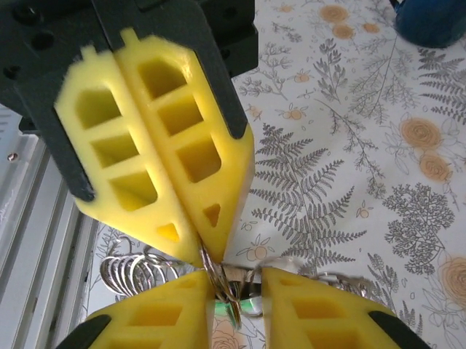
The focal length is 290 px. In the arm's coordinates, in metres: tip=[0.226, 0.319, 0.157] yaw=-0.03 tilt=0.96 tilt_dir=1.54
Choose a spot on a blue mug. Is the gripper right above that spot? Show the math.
Blue mug: pixel (429, 23)
Where the gripper would land: (238, 312)
Offset right in the picture ≈ 0.229 m
Offset up in the picture ≈ 0.297 m
Picture right, in the arm's axes = (cos(yaw), sin(yaw)) = (cos(-0.03), sin(-0.03)) = (1.000, -0.030)
Picture up, in the arm's axes = (-sin(yaw), cos(yaw)) = (0.030, 1.000)
Move = offset right × picture right + offset up × picture up = 0.229 × (1.000, -0.030) + 0.297 × (0.030, 1.000) = (0.238, 0.290) m
Target = tip + move = (0.226, 0.319) + (0.238, 0.290) = (0.464, 0.609) m
Distance to move = √(0.238² + 0.290²) = 0.375 m
Lined up (within 0.02 m)? 0.375 ≥ 0.02, so no
